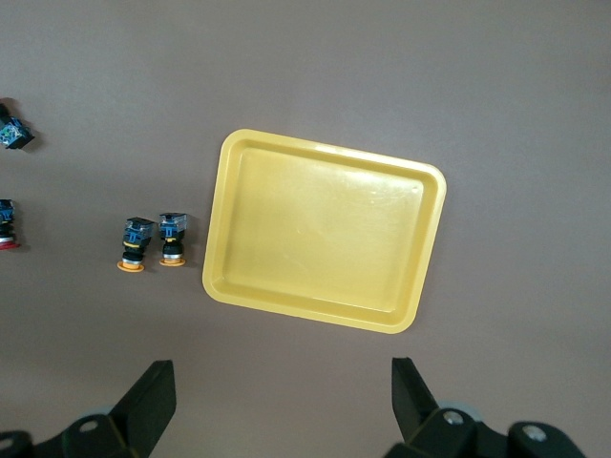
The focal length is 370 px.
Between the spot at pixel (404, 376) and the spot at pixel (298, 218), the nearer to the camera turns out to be the spot at pixel (404, 376).
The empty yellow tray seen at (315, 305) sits 58 centimetres from the camera.
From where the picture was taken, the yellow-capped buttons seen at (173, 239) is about 55 centimetres away.
